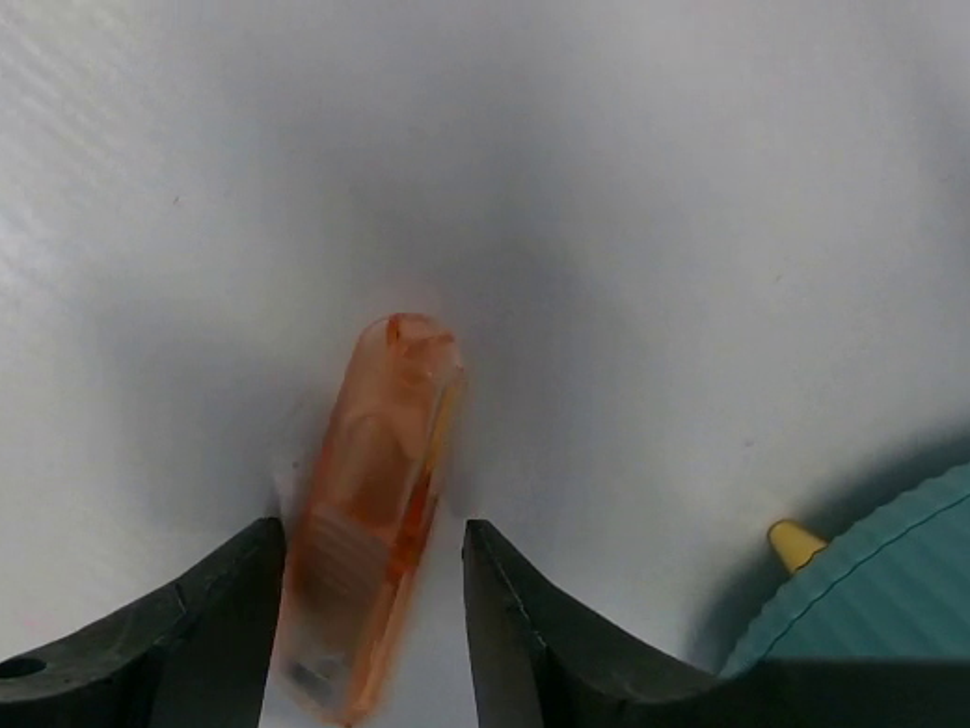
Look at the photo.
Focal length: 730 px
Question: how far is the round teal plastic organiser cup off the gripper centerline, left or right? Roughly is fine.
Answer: Right: 10 centimetres.

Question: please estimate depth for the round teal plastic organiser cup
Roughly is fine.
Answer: About 14 centimetres.

